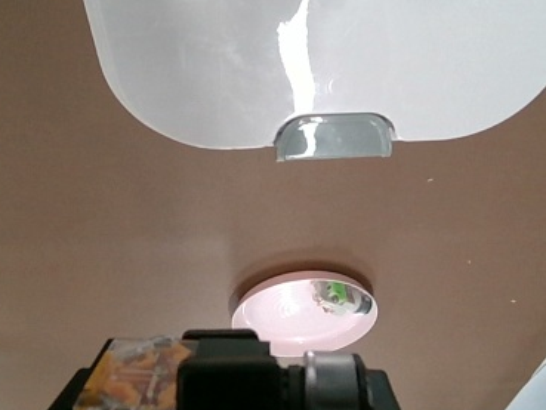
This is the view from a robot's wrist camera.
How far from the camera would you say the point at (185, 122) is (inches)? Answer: 11.7in
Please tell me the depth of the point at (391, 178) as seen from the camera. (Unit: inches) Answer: 22.3in
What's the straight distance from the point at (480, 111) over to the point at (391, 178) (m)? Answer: 0.256m
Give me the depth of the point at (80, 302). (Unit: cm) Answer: 68.4cm
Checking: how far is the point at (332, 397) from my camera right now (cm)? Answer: 13.2cm
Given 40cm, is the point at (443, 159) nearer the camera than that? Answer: No
